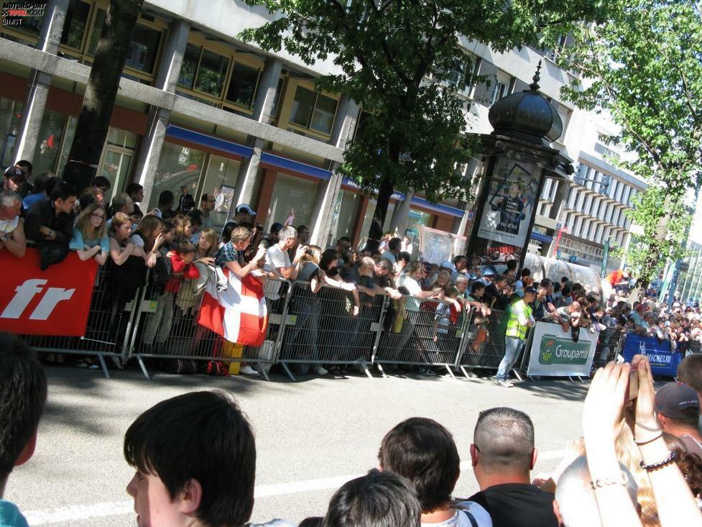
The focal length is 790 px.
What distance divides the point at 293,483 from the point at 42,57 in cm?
1654

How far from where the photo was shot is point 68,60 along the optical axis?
66.1 ft

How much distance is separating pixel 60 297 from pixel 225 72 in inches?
724

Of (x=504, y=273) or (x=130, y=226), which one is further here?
(x=504, y=273)

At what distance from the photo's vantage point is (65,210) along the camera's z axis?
7915 mm

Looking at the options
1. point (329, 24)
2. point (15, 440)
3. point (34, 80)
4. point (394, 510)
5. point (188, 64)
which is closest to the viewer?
point (15, 440)

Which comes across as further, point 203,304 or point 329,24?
point 329,24

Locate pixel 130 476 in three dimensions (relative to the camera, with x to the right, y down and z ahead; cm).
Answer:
(-161, 156, 579)

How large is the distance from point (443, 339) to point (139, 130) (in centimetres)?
1304

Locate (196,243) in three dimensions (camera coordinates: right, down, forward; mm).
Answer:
(-1849, -241, 9470)

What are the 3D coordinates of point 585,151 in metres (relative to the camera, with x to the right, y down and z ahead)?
(17.71, -8.45, 59.62)

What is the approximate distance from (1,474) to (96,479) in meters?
4.04

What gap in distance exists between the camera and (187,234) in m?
9.19

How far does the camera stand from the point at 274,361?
10180 mm

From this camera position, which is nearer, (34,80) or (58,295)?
(58,295)

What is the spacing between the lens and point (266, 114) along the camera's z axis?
2602cm

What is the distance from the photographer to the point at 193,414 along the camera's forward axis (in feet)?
6.68

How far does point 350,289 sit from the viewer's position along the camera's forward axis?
10.9 metres

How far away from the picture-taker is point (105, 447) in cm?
622

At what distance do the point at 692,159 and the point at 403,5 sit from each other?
43.0 feet

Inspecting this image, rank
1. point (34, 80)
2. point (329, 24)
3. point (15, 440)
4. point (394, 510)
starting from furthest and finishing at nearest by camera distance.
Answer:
point (34, 80) > point (329, 24) > point (394, 510) > point (15, 440)

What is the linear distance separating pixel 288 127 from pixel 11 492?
23308 mm

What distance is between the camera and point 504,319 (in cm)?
1439
